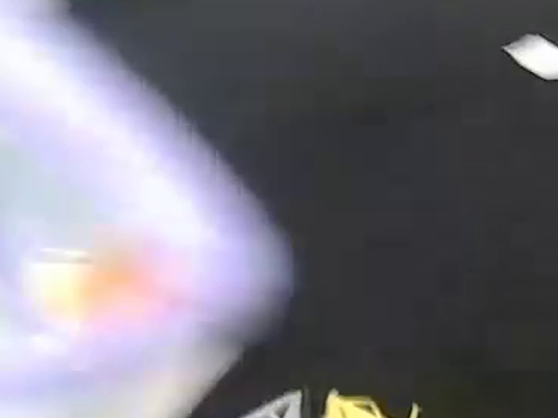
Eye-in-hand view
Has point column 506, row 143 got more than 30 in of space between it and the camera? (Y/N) N.
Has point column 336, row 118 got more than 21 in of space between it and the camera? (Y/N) N.
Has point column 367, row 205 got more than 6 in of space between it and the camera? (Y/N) Y.
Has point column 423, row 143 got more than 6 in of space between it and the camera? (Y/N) Y.
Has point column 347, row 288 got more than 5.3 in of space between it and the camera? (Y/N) Y.
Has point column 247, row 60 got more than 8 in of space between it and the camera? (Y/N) Y.
